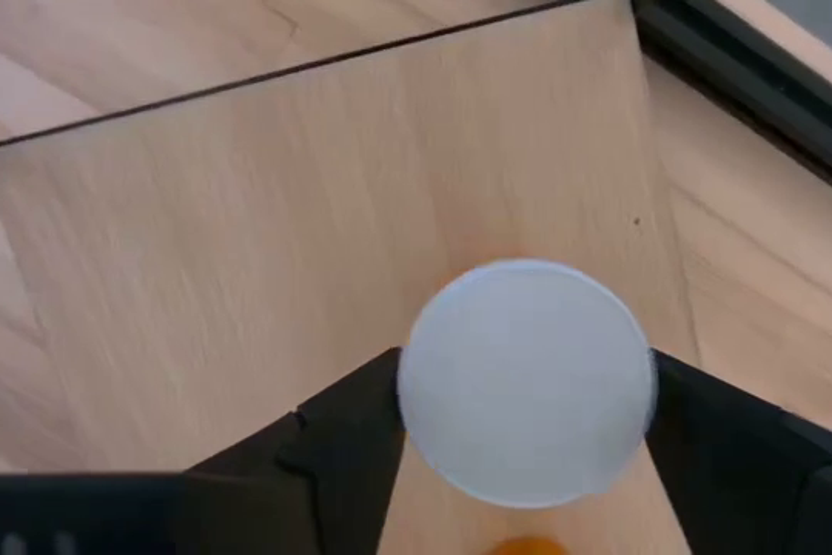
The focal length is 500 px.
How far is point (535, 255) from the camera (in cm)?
15.6
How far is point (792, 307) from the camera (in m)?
0.20
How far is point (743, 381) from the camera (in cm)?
20.5
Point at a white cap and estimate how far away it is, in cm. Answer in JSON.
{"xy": [526, 372], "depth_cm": 9.0}
